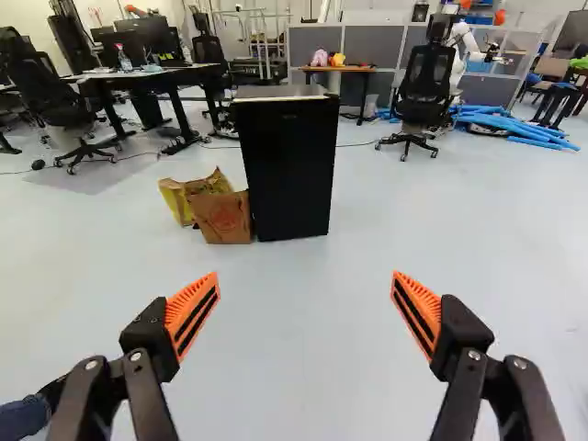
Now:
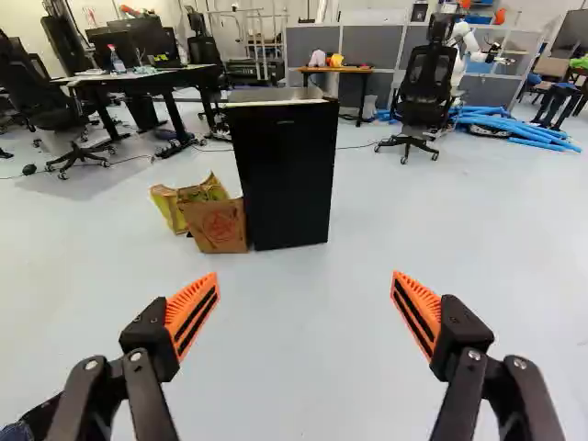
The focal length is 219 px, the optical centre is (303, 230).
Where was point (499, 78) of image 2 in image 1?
[498, 78]
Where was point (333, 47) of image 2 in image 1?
[335, 47]
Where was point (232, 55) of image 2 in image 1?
[236, 55]
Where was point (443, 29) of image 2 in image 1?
[442, 30]
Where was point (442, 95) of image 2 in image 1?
[442, 94]
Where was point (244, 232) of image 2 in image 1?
[248, 224]
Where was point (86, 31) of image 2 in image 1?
[91, 30]
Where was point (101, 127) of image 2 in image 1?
[108, 124]
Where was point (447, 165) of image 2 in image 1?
[447, 163]
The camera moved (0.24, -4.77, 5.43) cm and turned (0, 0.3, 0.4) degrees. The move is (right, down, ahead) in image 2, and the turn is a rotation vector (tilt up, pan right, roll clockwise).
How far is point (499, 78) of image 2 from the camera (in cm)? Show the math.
Match in image 1: (498, 78)
Lens distortion: too large to triangulate
Depth ≈ 282.7 cm
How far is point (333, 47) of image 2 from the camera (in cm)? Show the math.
Match in image 1: (335, 47)
Lens distortion: small
With the camera's turn undone = (335, 47) rotated by (0, -0.3, -0.4) degrees = (333, 47)
Parallax in x = 333 - 333 = 0 px, too small to triangulate
Depth ≈ 305.2 cm
